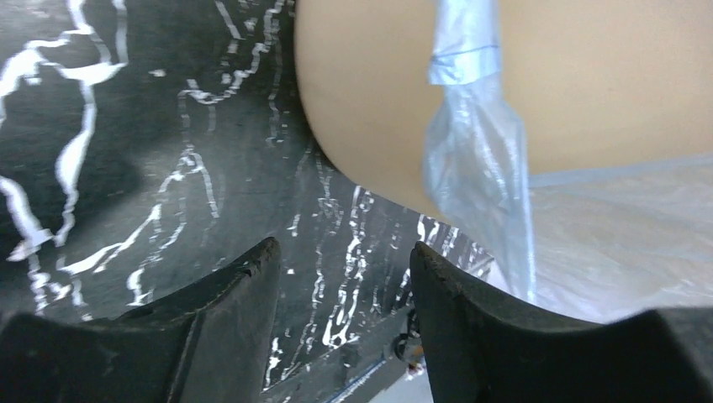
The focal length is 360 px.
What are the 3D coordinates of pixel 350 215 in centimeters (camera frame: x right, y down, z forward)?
(0.0, 0.8, 29.4)

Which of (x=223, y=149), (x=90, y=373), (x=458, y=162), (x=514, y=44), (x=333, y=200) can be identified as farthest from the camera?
(x=333, y=200)

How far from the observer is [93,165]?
0.454 ft

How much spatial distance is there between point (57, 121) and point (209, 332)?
0.350 ft

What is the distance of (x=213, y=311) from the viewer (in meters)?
0.077

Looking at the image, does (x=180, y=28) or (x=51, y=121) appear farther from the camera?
(x=180, y=28)

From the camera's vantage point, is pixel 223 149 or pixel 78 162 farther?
pixel 223 149

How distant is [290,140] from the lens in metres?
0.217

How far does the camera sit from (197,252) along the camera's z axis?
0.188 metres

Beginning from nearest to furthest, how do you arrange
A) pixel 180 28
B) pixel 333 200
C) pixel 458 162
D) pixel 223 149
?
1. pixel 458 162
2. pixel 180 28
3. pixel 223 149
4. pixel 333 200

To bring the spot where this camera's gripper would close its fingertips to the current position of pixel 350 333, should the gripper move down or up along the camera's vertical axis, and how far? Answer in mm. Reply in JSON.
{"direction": "down", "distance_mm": 109}

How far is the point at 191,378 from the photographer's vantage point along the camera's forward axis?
0.211ft

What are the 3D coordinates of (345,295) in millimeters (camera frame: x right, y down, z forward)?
(-4, 82, 328)

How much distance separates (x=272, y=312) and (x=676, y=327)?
0.116 metres

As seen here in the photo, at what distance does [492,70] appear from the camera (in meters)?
0.108

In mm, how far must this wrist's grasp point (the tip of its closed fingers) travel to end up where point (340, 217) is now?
136

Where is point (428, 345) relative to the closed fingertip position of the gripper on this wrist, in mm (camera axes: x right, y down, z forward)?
(27, 26, -37)

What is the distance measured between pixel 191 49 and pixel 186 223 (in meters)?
0.080

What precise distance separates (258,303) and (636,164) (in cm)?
11.4

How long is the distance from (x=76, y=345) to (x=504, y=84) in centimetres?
11.4

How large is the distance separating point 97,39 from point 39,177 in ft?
0.173

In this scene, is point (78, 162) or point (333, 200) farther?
point (333, 200)

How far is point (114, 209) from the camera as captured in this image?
5.88 inches

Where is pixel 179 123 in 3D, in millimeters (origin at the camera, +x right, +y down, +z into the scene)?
(-76, -36, 160)

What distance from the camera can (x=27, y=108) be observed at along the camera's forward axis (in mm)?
118

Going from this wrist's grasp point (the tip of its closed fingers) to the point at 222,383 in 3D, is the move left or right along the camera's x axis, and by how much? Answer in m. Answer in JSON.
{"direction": "left", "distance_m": 0.026}

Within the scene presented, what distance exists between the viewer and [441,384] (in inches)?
3.89
